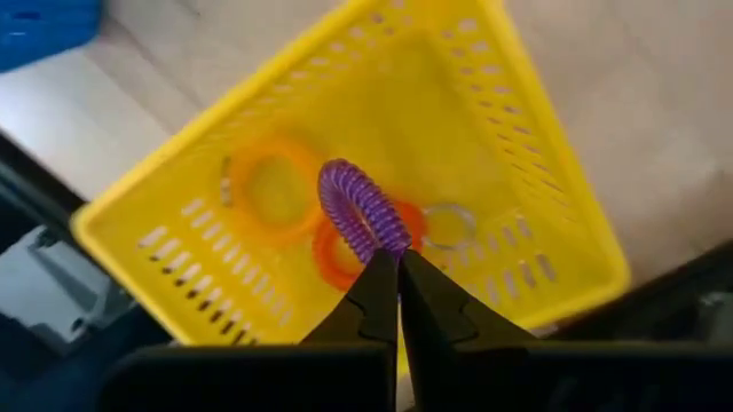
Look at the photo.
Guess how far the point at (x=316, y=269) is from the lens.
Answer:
0.182 m or so.
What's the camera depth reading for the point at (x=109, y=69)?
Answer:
Around 0.165 m.
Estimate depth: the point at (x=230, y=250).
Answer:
About 0.177 m.
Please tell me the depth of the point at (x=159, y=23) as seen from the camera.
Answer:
Estimated at 0.154 m.
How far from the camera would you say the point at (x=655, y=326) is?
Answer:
Close to 0.162 m.
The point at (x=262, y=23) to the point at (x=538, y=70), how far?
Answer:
They're about 0.111 m apart.
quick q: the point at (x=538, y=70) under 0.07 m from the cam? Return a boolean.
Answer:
False
